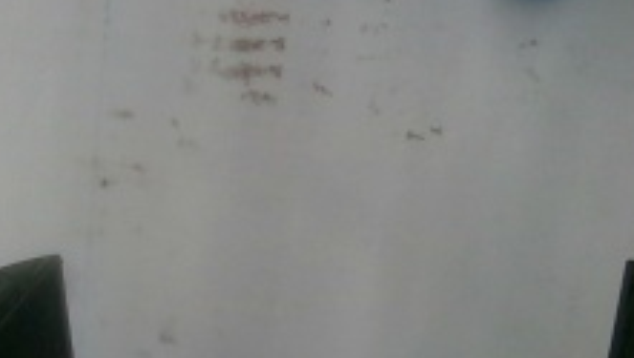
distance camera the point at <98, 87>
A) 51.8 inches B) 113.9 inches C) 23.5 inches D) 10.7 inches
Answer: D)
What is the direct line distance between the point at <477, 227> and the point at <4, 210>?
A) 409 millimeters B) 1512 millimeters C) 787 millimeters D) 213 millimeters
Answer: D)
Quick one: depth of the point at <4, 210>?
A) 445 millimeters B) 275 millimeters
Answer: B)
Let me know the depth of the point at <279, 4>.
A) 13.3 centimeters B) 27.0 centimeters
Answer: B)
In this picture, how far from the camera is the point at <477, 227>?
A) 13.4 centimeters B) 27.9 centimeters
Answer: B)
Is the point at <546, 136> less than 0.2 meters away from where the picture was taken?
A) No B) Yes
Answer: A)
